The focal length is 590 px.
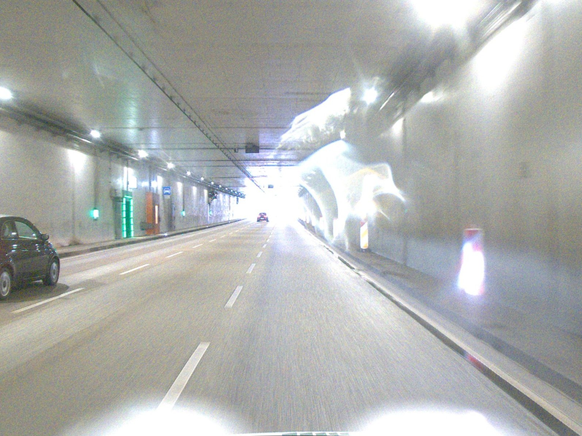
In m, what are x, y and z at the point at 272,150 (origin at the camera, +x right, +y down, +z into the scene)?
(-1.14, -3.88, 35.50)

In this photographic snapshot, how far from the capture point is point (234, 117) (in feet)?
75.1

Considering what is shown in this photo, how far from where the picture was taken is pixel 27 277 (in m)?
11.4

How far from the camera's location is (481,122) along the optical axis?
34.1 feet

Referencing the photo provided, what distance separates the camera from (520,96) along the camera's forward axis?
864 cm

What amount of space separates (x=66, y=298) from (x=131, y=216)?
24.3 m

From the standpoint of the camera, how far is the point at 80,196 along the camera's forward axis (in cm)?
2621

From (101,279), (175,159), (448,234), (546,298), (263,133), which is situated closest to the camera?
(546,298)

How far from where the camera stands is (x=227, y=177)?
63.7 metres

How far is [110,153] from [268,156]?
11.8 metres

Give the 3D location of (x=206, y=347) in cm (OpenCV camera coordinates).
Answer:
(-99, 146, 695)

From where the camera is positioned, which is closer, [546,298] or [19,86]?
[546,298]

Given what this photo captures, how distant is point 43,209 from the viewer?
22.0 m

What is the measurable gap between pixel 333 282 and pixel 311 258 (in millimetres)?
7508

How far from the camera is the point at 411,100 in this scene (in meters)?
16.0

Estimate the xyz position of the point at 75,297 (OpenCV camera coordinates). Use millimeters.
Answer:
(-4004, 1412, 10960)

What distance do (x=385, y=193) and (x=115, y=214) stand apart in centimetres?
1657

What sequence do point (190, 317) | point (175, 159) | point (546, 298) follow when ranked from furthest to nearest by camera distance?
point (175, 159)
point (190, 317)
point (546, 298)

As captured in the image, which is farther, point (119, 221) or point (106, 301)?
point (119, 221)

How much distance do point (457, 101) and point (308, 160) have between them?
103ft

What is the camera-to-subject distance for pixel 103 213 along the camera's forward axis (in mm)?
29388

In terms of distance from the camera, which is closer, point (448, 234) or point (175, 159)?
point (448, 234)

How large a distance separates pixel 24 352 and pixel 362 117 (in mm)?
18181
